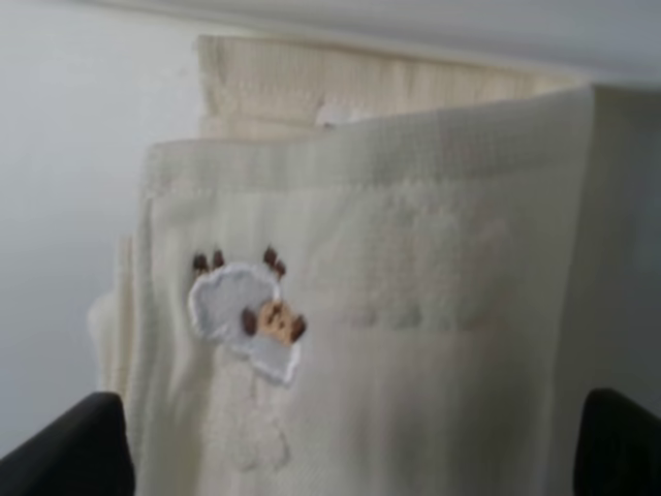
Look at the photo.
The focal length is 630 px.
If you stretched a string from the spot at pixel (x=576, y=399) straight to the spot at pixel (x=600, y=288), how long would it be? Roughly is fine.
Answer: about 3 centimeters
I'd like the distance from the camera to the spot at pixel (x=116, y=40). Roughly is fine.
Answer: about 21 centimeters
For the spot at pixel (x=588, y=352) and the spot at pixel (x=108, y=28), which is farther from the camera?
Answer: the spot at pixel (x=108, y=28)
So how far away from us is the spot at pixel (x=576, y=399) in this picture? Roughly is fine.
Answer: about 15 centimeters
